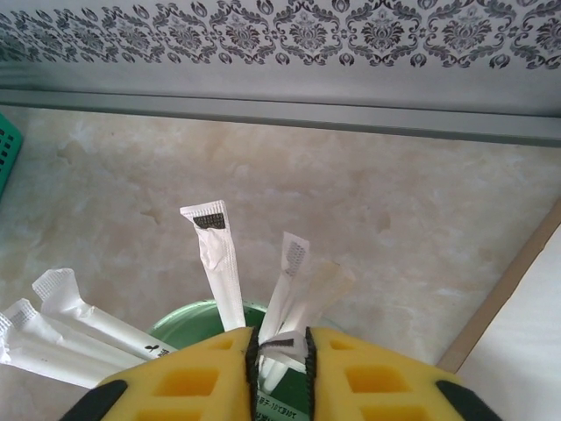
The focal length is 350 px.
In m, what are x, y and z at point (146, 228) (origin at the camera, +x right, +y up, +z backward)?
(-0.136, -0.014, -0.348)

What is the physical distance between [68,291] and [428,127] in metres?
0.306

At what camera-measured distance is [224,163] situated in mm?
349

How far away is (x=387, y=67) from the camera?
0.296 metres

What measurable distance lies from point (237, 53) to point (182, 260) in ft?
0.664

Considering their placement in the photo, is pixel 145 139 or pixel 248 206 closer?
pixel 248 206

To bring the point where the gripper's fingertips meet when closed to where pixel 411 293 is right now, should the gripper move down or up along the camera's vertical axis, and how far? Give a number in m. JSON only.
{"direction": "down", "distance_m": 0.026}

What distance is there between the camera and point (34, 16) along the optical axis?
345mm

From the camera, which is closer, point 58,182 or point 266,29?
point 266,29

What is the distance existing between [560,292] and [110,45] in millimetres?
460

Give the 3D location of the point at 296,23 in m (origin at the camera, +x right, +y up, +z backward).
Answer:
(0.013, 0.154, -0.277)

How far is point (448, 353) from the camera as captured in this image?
24.4 cm

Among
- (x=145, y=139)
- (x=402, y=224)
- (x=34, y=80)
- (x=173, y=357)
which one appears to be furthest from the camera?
(x=34, y=80)

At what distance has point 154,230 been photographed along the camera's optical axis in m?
0.346

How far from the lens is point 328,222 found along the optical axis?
0.302m

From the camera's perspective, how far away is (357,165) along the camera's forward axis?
12.27 inches

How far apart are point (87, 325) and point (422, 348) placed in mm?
226

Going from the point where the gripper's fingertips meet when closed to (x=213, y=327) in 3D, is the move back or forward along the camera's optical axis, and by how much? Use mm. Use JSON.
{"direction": "forward", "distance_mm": 60}

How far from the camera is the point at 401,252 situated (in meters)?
0.278

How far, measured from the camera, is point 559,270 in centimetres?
24.2

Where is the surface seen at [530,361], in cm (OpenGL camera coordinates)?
(17.1, -10.1, -23.4)

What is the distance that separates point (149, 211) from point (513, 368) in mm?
336

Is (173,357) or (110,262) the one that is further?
(110,262)

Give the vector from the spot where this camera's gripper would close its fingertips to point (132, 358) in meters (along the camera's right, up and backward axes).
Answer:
(-0.060, -0.022, -0.044)

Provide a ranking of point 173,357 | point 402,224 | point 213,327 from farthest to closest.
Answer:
point 402,224 > point 213,327 > point 173,357

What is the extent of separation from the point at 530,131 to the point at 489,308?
158 mm

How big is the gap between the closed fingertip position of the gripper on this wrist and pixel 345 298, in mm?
195
